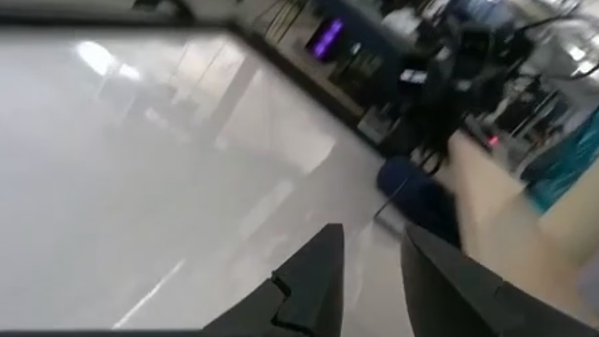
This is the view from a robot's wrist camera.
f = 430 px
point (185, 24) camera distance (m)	0.534
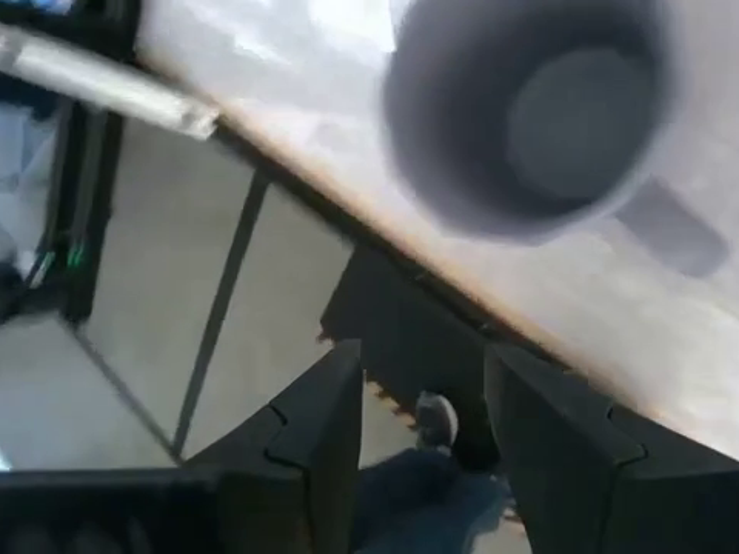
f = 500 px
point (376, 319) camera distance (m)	0.304
